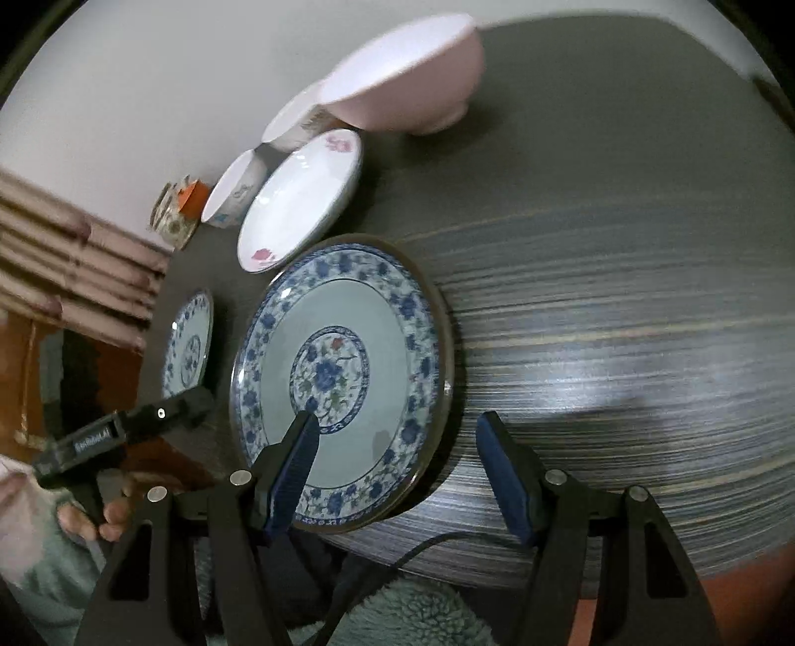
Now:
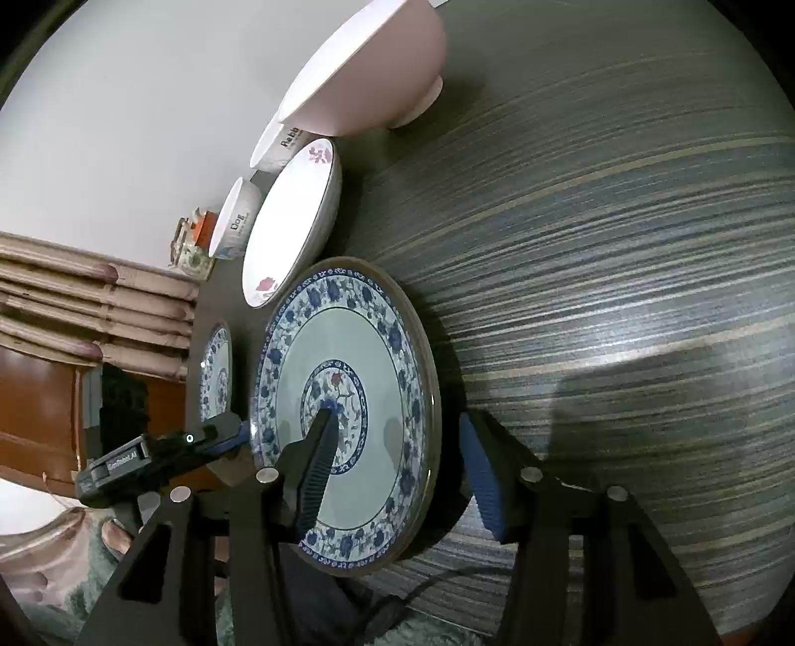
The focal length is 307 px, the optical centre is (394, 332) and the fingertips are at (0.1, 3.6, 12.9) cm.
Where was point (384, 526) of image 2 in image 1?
[382, 478]
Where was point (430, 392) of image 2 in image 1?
[445, 352]
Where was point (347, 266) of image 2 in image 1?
[365, 242]
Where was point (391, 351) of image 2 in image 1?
[401, 318]
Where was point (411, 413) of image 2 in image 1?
[419, 370]
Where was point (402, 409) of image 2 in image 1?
[408, 368]
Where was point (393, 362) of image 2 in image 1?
[402, 327]
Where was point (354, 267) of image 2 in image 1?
[373, 244]
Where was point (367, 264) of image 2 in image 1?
[388, 242]
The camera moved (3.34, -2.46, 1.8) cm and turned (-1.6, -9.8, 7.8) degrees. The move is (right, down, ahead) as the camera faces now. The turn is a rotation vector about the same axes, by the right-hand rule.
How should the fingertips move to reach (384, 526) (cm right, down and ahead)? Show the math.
Same point in image 1: (382, 478)
Lens distortion: noticeable, but triangulation still works here
With the camera's turn undone = (382, 478) rotated by (1.6, 9.8, -7.8) degrees = (454, 466)
Parallax in x = 454 − 384 = 70 px
Pixels from centre = 454 − 394 = 60 px
Depth = (focal length × move right − pixels from centre × move ahead) ÷ parallax = (307 × 3.34 − 60 × 1.8) ÷ 70 = (1025.38 − 108) ÷ 70 = 917.38 ÷ 70 = 13.1 cm
Right of the camera ≈ -0.5 cm
Down from the camera ≈ 9.7 cm
From the fingertips = (right, down, depth) − fingertips = (-0.5, 9.7, 13.1) − (0.1, 3.6, 12.9) = (-0.6, 6.1, 0.2) cm
Would the fingertips close on that exact spot? no
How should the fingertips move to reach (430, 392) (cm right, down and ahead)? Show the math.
Same point in image 1: (445, 352)
Lens distortion: small
With the camera's turn undone = (445, 352) rotated by (1.6, 9.8, -7.8) degrees = (503, 333)
Parallax in x = 503 − 430 = 73 px
Pixels from centre = 503 − 394 = 109 px
Depth = (focal length × move right − pixels from centre × move ahead) ÷ parallax = (307 × 3.34 − 109 × 1.8) ÷ 73 = (1025.38 − 196.2) ÷ 73 = 829.18 ÷ 73 = 11.4 cm
Right of the camera = (x − centre x) × depth ÷ focal length = (430 − 394) × 11.4 ÷ 307 = 1.3 cm
Down from the camera = (y − centre y) × depth ÷ focal length = (392 − 332) × 11.4 ÷ 307 = 2.2 cm
From the fingertips = (right, down, depth) − fingertips = (1.3, 2.2, 11.4) − (0.1, 3.6, 12.9) = (1.2, -1.4, -1.5) cm
Would the fingertips close on that exact spot? maybe
